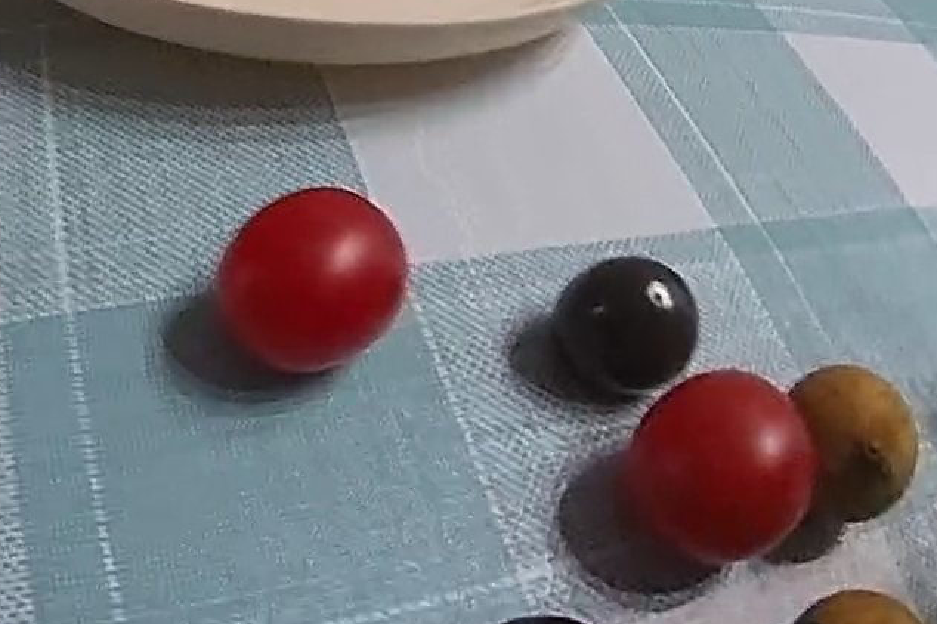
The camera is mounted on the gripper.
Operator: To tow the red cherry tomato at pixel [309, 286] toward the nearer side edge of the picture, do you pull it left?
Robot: yes
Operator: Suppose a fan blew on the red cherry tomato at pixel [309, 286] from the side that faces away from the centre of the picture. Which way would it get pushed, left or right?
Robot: right
